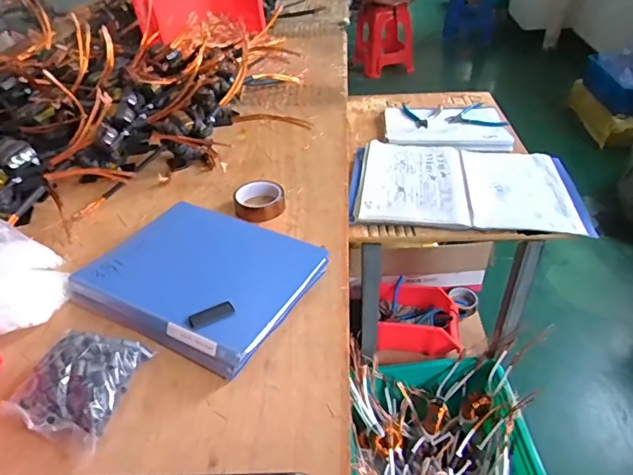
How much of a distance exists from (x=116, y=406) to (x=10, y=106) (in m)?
0.915

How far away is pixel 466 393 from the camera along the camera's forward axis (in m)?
1.177

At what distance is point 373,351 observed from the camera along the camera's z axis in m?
1.174

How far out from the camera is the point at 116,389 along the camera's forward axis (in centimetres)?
57.0

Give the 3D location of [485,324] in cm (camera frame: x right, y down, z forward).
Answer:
(52.7, 27.2, 143.6)

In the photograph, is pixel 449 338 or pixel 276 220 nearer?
pixel 276 220

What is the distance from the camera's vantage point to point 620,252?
1.832 meters

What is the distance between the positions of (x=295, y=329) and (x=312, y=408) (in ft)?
0.391

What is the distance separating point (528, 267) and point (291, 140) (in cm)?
60.7

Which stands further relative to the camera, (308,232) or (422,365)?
(422,365)

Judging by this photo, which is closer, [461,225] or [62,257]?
[62,257]

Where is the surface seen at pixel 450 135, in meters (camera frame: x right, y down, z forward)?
(0.343, -0.260, 1.182)

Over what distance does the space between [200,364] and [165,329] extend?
0.066 m

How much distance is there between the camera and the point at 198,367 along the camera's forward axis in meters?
0.616

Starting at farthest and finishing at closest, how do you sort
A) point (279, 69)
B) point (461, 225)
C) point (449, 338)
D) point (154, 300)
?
point (279, 69) > point (449, 338) > point (461, 225) > point (154, 300)

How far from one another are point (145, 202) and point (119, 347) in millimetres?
375

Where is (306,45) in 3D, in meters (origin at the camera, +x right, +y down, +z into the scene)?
(-0.032, -0.663, 1.632)

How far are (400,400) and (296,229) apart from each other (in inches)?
24.19

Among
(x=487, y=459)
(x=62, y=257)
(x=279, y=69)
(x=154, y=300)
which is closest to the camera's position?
(x=154, y=300)

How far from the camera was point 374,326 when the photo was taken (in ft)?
3.746

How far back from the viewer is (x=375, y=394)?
1173 millimetres

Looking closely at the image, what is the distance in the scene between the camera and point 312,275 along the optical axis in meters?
0.701

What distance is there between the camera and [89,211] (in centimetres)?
88.2
